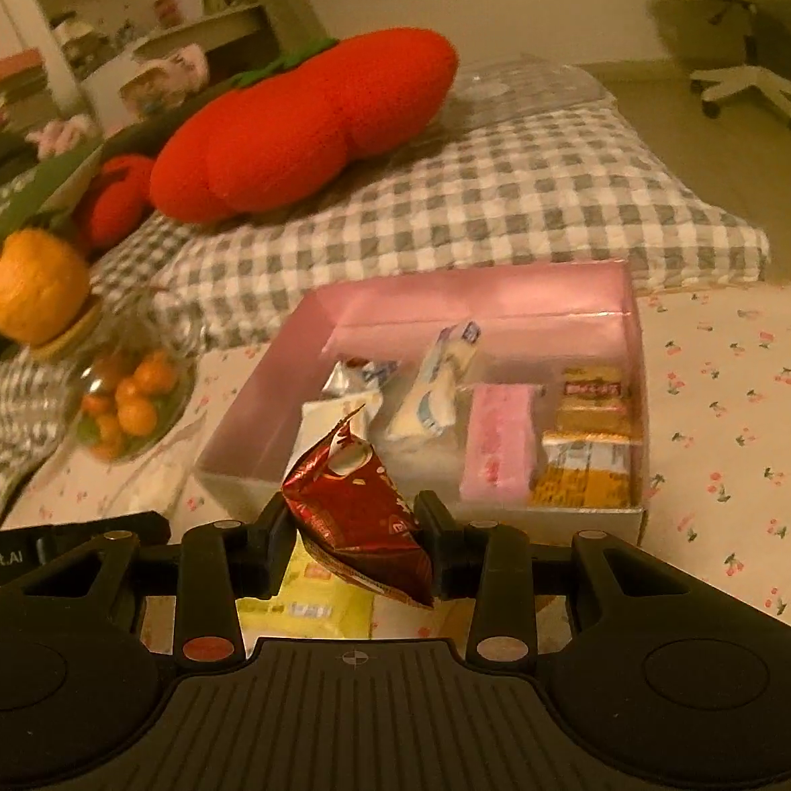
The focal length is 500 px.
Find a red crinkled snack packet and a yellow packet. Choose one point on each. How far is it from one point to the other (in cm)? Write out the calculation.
Red crinkled snack packet: pixel (342, 498), depth ≈ 12.5 cm
Yellow packet: pixel (315, 604), depth ≈ 23.9 cm
Gap across the image ≈ 8.6 cm
Depth gap = 23.9 - 12.5 = 11.4 cm
Straight-line distance = sqrt(gap across the image^2 + depth gap^2) = sqrt(8.6^2 + 11.4^2) = 14.3 cm
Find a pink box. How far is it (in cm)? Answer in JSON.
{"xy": [540, 313], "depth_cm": 35.0}
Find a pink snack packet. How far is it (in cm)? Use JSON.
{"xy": [502, 450], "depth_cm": 24.4}
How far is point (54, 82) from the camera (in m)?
1.094
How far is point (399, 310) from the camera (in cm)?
39.9
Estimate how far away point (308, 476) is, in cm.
13.1
